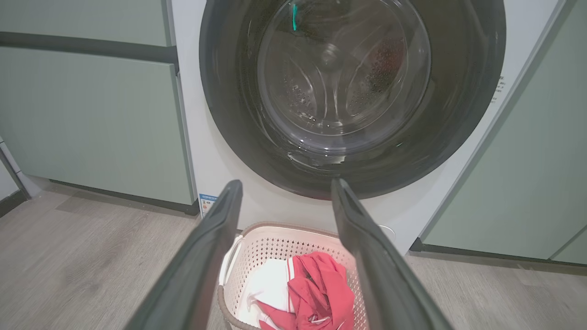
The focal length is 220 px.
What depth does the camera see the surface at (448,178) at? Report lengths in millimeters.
500 mm, roughly.

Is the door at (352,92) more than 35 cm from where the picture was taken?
Yes.

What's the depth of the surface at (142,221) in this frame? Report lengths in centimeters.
Estimated at 71.3 cm.

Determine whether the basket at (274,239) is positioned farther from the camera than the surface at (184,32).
Yes.

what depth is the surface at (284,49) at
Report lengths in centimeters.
Its depth is about 41.7 cm.

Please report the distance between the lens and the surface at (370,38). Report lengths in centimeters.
It's 37.4 cm away.

